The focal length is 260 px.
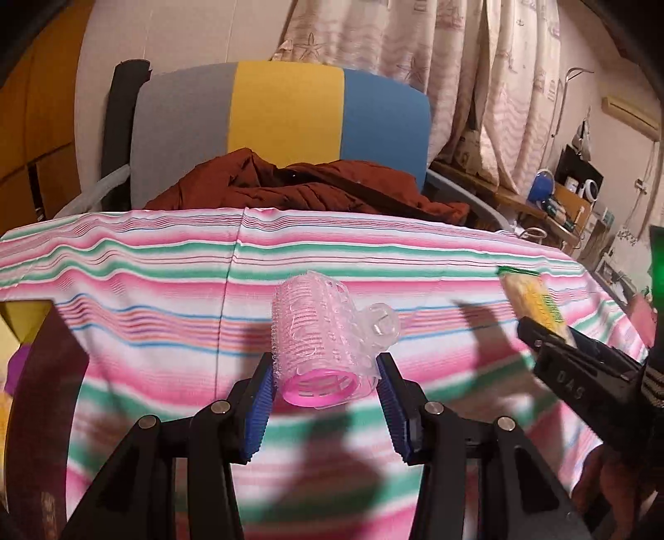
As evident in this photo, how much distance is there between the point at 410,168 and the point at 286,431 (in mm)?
986

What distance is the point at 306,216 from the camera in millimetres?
324

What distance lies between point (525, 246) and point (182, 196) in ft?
2.290

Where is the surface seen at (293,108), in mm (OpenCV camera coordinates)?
(-107, -590, 672)

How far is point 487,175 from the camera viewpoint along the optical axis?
36.99 inches

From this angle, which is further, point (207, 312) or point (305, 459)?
point (207, 312)

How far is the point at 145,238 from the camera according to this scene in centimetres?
23.3

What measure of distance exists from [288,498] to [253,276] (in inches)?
6.74

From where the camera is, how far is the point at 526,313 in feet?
0.521

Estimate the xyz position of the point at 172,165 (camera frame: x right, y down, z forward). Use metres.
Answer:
(-0.511, -0.411, 0.661)

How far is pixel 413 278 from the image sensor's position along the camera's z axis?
246 millimetres

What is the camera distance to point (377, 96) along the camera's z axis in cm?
71.4

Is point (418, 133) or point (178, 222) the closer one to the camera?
point (178, 222)

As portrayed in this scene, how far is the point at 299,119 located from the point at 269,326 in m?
0.778

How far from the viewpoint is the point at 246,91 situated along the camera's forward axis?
0.610 m

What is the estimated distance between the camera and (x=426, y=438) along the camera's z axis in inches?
2.53

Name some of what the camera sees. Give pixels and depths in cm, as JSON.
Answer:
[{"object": "pink roller", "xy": [322, 339], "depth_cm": 10.0}, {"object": "striped cloth", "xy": [166, 291], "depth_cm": 17.7}]

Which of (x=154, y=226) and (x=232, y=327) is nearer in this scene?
(x=232, y=327)
